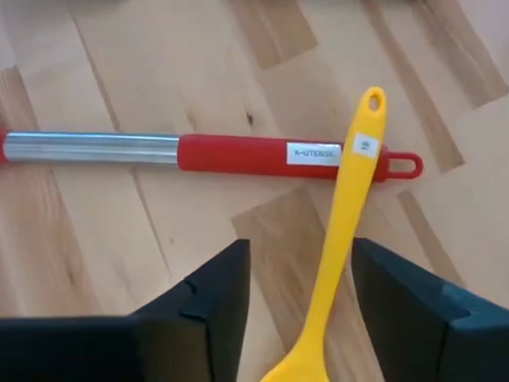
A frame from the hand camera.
Q: Would a left-to-right scan of this photo reach the yellow spoon seen at [337, 227] before the red spoon seen at [251, 151]?
A: no
Q: If the yellow spoon seen at [337, 227] were pushed toward the left edge of the photo, would it get horizontally farther from the red spoon seen at [251, 151]?
A: no
